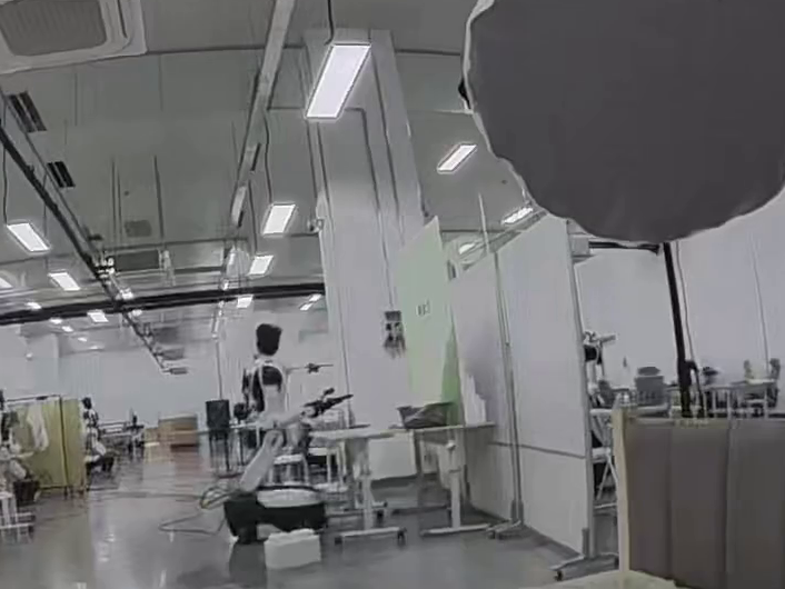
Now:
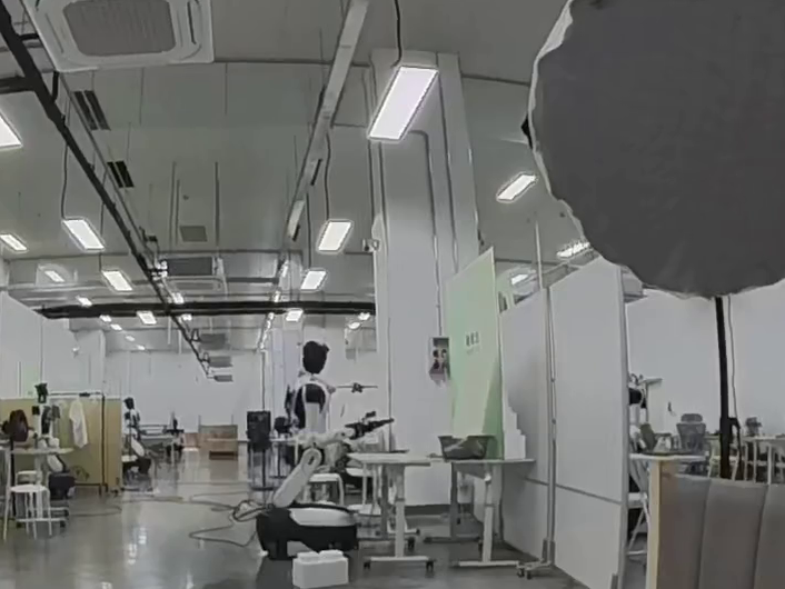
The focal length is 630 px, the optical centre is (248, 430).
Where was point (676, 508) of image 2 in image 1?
[641, 451]
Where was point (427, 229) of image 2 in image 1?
[371, 205]
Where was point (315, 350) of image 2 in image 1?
[268, 333]
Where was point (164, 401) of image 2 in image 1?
[121, 398]
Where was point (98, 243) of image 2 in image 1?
[43, 246]
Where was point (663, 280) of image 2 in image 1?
[609, 229]
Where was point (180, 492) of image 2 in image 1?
[145, 487]
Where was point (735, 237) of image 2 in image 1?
[677, 181]
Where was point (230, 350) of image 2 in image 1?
[183, 342]
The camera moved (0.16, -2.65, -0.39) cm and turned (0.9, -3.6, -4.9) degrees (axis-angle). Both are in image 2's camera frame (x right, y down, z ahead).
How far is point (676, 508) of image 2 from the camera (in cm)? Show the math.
In image 1: (641, 451)
Lens distortion: too large to triangulate
Estimated depth ≈ 115.7 cm
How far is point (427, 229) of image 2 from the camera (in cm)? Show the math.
In image 1: (371, 205)
Lens distortion: too large to triangulate
Estimated depth ≈ 621.3 cm
